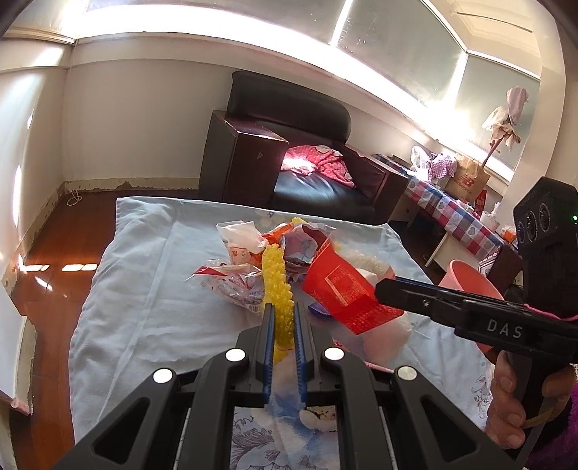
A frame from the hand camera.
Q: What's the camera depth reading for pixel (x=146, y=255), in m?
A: I'd say 0.243 metres.
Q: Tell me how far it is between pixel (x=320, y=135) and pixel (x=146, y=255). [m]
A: approx 1.344 metres
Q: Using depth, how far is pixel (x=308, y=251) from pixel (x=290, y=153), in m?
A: About 1.046 metres.
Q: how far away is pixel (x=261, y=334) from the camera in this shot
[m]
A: The camera is 0.092 metres from pixel (x=261, y=334).
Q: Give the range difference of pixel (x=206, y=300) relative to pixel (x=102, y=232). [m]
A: That's about -0.648 metres.
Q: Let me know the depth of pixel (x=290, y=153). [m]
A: Depth: 1.210 metres.
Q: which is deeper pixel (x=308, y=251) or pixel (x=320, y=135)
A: Pixel (x=320, y=135) is the farther one.
